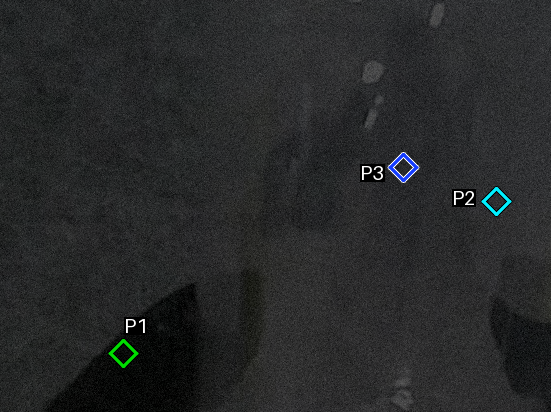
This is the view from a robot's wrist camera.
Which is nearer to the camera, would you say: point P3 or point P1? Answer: Point P1.
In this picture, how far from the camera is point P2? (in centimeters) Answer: ~15.7 cm.
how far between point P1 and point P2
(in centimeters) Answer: ~7.4 cm.
